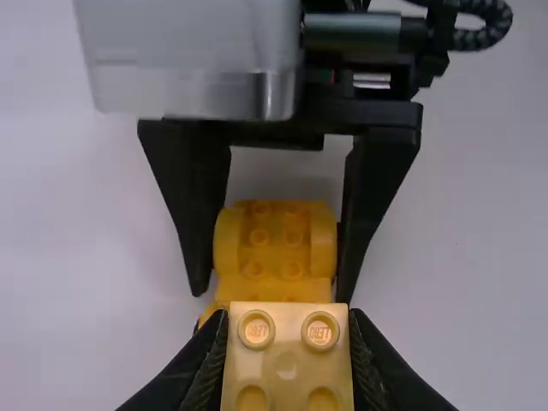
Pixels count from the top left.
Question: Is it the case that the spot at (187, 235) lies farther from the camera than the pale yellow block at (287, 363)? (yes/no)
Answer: Yes.

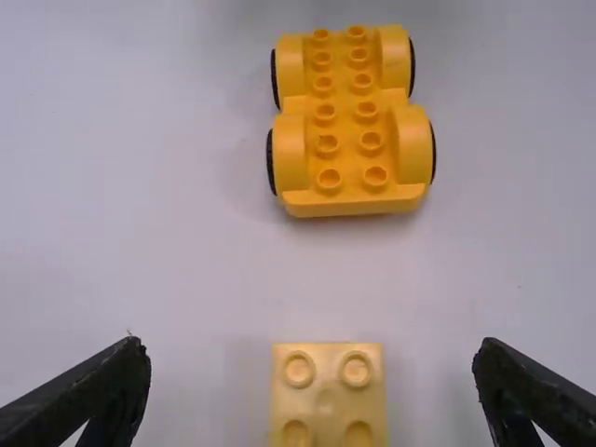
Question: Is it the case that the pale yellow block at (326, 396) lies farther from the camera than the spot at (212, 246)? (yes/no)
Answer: No.

